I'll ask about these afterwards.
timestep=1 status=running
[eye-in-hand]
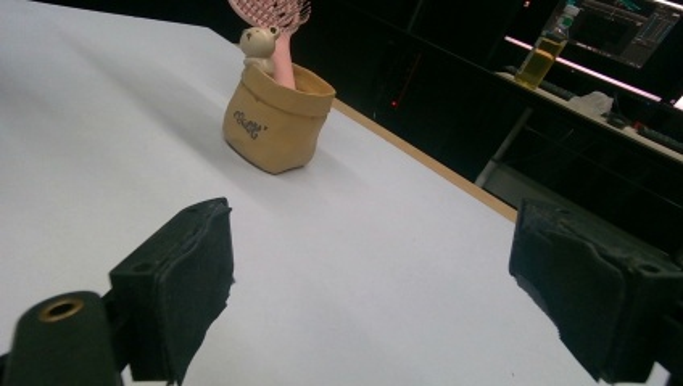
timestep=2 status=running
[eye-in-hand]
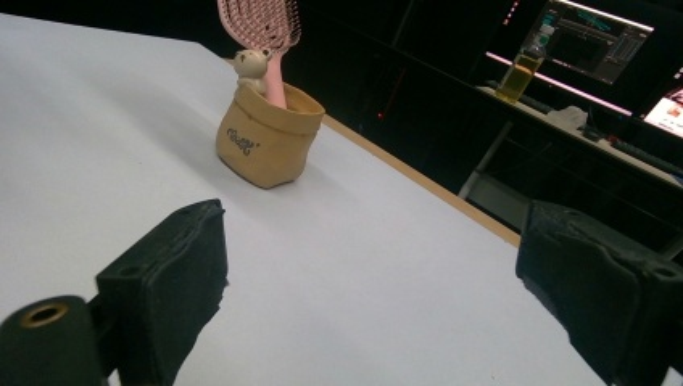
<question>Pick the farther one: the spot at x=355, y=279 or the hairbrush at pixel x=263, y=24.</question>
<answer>hairbrush at pixel x=263, y=24</answer>
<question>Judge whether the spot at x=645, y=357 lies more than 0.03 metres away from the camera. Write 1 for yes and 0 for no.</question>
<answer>1</answer>
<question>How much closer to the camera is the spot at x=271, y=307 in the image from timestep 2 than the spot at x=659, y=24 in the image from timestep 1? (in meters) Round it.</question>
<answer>0.99</answer>
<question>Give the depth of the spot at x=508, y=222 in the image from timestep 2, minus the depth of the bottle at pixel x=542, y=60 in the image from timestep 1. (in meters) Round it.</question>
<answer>0.55</answer>
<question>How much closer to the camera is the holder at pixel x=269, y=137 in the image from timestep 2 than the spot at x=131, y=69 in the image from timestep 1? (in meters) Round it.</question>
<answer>0.08</answer>
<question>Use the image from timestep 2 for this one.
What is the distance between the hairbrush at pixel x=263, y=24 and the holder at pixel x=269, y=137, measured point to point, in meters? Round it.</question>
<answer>0.11</answer>
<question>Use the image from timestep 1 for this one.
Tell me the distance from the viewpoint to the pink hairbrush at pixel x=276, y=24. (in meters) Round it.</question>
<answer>0.30</answer>
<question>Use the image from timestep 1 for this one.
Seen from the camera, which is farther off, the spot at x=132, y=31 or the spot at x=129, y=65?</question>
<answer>spot at x=132, y=31</answer>
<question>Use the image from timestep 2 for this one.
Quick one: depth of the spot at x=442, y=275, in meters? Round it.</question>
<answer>0.30</answer>
